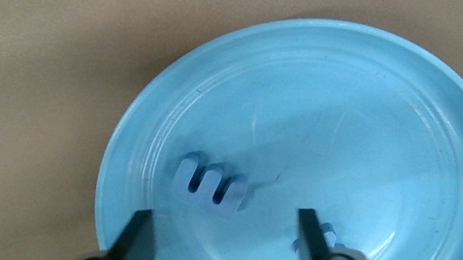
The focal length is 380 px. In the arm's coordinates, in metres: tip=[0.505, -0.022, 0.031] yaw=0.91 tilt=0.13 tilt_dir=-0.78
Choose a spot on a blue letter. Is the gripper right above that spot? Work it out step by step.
Blue letter: pixel (212, 185)
Spot straight below the gripper: (228, 194)
Offset right in the image ≈ -0.008 m
Offset up in the image ≈ 0.005 m
Image right, in the arm's axes = (cos(yaw), sin(yaw)) = (cos(0.91), sin(0.91)) = (0.614, 0.790)
Image up, in the arm's axes = (-sin(yaw), cos(yaw)) = (-0.790, 0.614)
Move = offset right · image right + offset up · image up = -0.008 · (0.614, 0.790) + 0.005 · (-0.790, 0.614) = (-0.009, -0.003) m
Goal = tip + move = (0.505, -0.022) + (-0.009, -0.003) = (0.496, -0.025) m
Length of the move = √((-0.009)² + (-0.003)²) = 0.009 m
Lined up (within 0.02 m)? 0.009 < 0.02, so yes
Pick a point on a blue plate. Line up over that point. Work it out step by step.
Blue plate: pixel (442, 98)
Spot straight below the gripper: (228, 194)
Offset right in the image ≈ 0.101 m
Offset up in the image ≈ 0.052 m
Image right, in the arm's axes = (cos(yaw), sin(yaw)) = (cos(0.91), sin(0.91)) = (0.614, 0.790)
Image up, in the arm's axes = (-sin(yaw), cos(yaw)) = (-0.790, 0.614)
Move = offset right · image right + offset up · image up = 0.101 · (0.614, 0.790) + 0.052 · (-0.790, 0.614) = (0.021, 0.112) m
Goal = tip + move = (0.505, -0.022) + (0.021, 0.112) = (0.526, 0.090) m
Length of the move = √(0.021² + 0.112²) = 0.114 m
Lined up before the move (within 0.02 m)? 0.114 ≥ 0.02, so no
